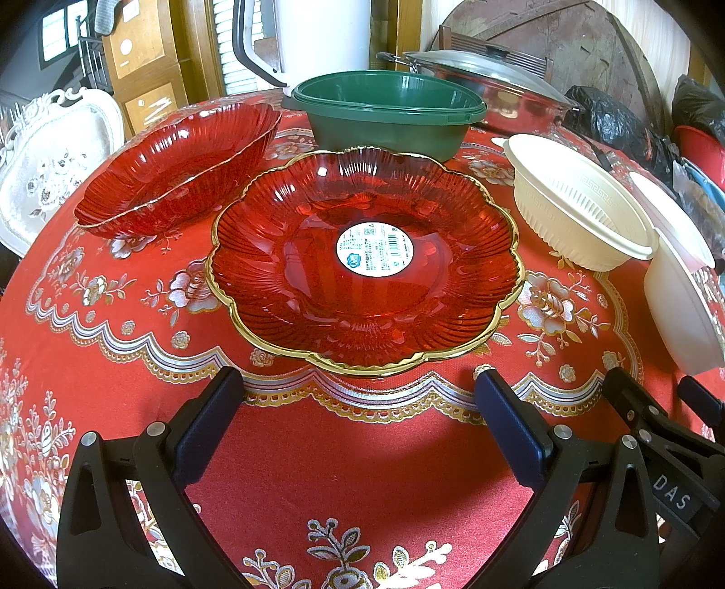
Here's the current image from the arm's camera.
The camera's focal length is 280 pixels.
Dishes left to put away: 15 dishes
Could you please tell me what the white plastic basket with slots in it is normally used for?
It is normally used for draining or rinsing food.
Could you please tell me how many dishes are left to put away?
There are 15 dishes left to put away.
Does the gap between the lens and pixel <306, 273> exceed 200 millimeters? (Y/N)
N
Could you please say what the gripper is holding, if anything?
Nothing; its jaws are empty
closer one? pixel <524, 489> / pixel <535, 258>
pixel <524, 489>
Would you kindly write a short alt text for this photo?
A gripper faces a gold-rimmed red glass dish on a floral tablecloth, with other bowls and dishes around it.
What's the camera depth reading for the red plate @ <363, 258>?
154 millimeters
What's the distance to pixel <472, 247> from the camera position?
150 millimeters
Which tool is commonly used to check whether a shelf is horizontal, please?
A spirit level
